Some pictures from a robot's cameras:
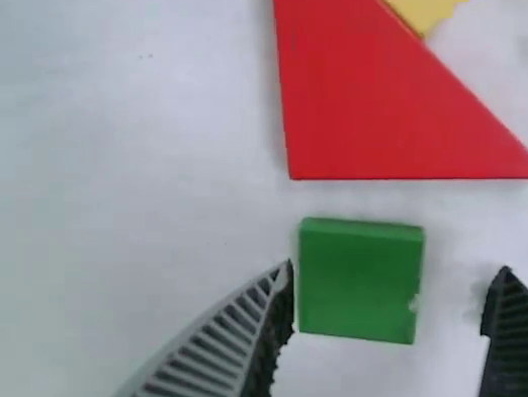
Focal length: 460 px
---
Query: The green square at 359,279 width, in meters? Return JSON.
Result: {"answer_m": 0.035}
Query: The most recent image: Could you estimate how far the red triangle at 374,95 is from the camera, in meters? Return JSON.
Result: {"answer_m": 0.112}
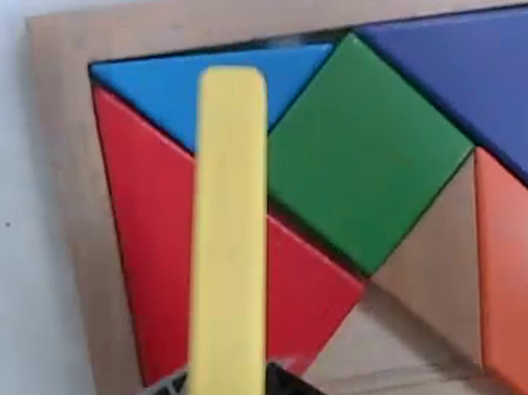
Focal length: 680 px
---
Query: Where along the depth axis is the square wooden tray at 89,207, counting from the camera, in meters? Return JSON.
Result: {"answer_m": 0.130}
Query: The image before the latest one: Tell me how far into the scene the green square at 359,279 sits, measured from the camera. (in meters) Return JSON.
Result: {"answer_m": 0.130}
